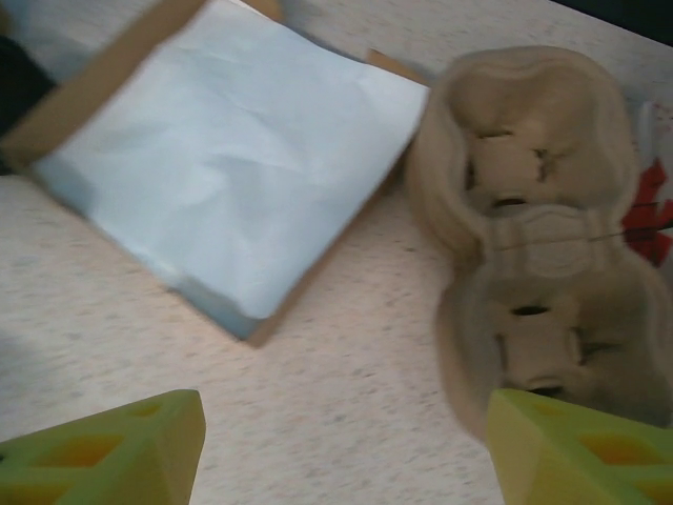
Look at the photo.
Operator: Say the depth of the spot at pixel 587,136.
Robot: About 0.234 m
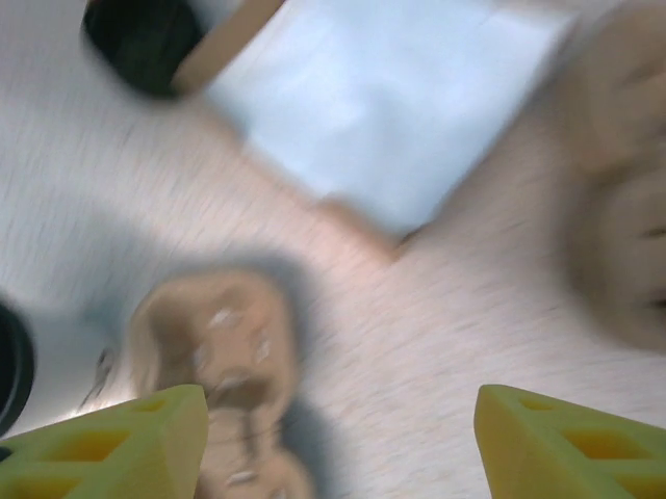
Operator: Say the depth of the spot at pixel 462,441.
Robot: About 0.281 m
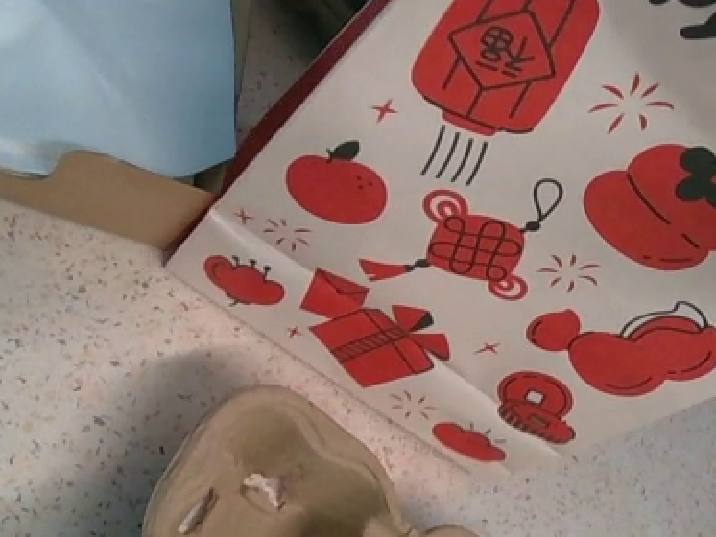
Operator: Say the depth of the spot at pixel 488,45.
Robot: About 0.228 m
